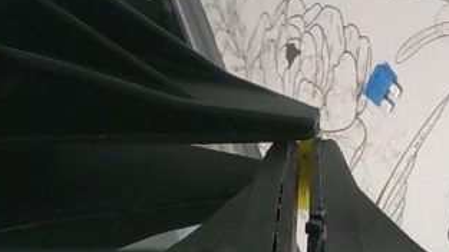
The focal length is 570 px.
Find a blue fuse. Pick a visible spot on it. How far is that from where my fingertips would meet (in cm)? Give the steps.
Where the fingertips would meet: at (288, 154), depth ≈ 14.9 cm
Blue fuse: at (383, 89), depth ≈ 28.5 cm
Forward = object depth - fingertip depth = 28.5 - 14.9 = 13.6 cm
Right of the fingertips ≈ 4.3 cm
Down from the fingertips ≈ -1.6 cm
Distance = √(forward² + right² + down²) = √(13.6² + 4.3² + (-1.6)²) = 14.4 cm
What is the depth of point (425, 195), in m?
0.27
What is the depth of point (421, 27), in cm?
26.7
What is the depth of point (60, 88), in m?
0.11
